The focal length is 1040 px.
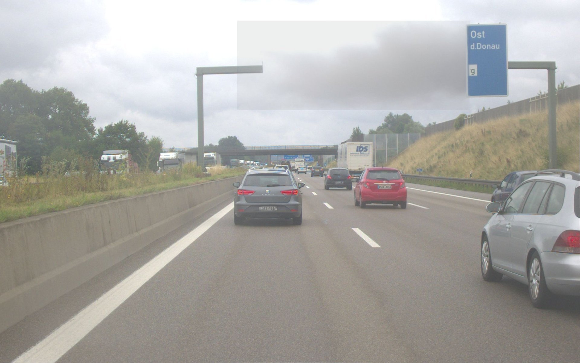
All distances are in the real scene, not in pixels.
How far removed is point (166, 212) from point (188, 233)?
1.16 m

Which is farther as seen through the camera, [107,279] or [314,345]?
[107,279]

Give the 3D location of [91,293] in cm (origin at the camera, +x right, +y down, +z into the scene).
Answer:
(-231, 135, 1217)

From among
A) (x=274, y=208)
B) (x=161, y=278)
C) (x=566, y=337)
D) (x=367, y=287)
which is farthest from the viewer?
(x=274, y=208)

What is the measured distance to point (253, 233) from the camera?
23400 millimetres

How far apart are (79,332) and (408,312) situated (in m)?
3.43

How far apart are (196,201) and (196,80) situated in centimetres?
3325

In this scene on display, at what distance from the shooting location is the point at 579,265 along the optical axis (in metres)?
9.75

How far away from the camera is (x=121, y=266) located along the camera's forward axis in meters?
15.2

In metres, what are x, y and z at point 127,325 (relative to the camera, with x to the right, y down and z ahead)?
(-1.53, 1.39, 9.85)

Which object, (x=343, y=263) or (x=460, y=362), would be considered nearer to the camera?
(x=460, y=362)

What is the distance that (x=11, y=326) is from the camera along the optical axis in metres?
9.28

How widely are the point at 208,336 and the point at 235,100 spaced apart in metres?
51.8

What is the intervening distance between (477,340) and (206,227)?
16.6 metres

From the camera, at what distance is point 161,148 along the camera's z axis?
35.7 meters

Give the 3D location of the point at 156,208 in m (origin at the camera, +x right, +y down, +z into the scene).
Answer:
(-2.58, 0.59, 20.38)

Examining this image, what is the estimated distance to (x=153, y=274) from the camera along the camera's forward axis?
14.4 meters

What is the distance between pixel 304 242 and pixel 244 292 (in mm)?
7936

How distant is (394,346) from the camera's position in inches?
348

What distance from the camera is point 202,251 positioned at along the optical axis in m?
18.5

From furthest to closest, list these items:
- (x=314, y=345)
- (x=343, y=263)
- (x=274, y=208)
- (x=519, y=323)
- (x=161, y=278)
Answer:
(x=274, y=208), (x=343, y=263), (x=161, y=278), (x=519, y=323), (x=314, y=345)

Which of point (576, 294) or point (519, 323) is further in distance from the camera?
point (519, 323)

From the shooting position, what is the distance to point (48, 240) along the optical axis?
37.2ft
